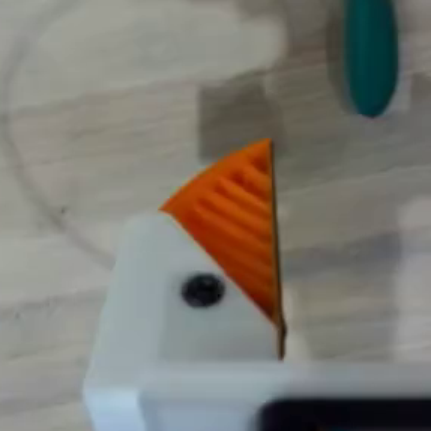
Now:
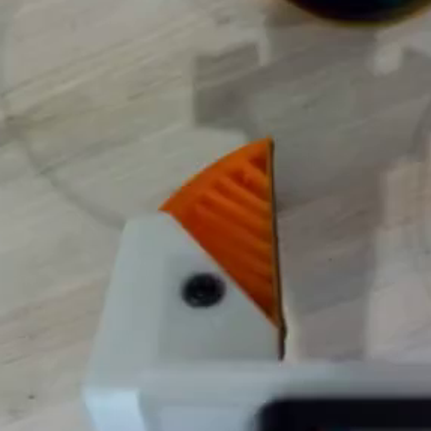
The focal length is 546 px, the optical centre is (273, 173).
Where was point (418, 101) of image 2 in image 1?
out of view
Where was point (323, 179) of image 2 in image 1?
out of view
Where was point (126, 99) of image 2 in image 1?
out of view
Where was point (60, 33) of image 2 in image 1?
out of view
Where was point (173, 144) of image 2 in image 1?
out of view
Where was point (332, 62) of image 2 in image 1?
out of view
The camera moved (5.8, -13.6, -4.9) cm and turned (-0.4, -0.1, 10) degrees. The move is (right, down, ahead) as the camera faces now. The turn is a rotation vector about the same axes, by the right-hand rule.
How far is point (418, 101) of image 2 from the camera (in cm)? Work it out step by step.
Match in image 1: out of view, so can't triangulate
Depth ≈ 40.9 cm
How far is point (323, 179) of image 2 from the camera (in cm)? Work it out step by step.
Match in image 1: out of view, so can't triangulate
Depth ≈ 41.5 cm
